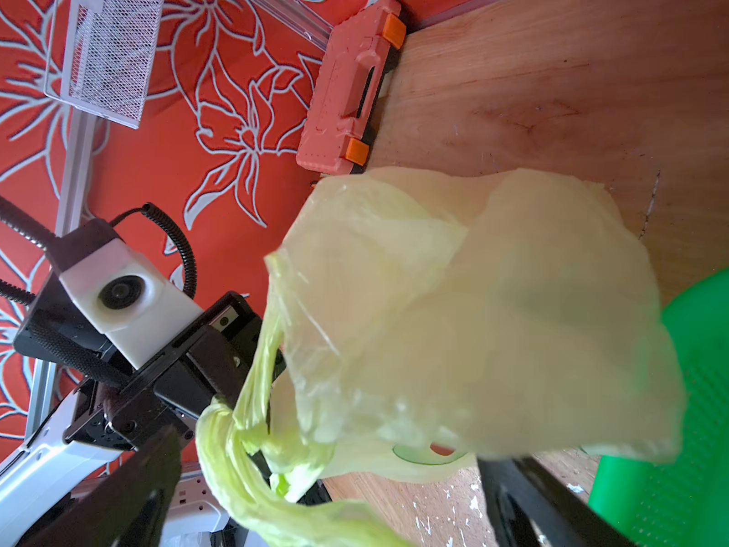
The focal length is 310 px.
dist the surface at x=154, y=462 to the surface at x=233, y=300?
A) 0.18 m B) 0.11 m
B)
Give the depth of the surface at x=30, y=390 relative to the camera.
A) 1.28 m B) 0.82 m C) 2.02 m D) 0.52 m
D)
Does the camera see the surface at x=233, y=300 from a shorter distance than the surface at x=154, y=462?
A) No B) Yes
A)
Which sits further from the lens, the surface at x=440, y=508 or the surface at x=20, y=202?
A) the surface at x=440, y=508 B) the surface at x=20, y=202
B)
please estimate depth for the surface at x=496, y=126
A) 0.84 m B) 0.18 m C) 0.38 m D) 0.08 m
C)
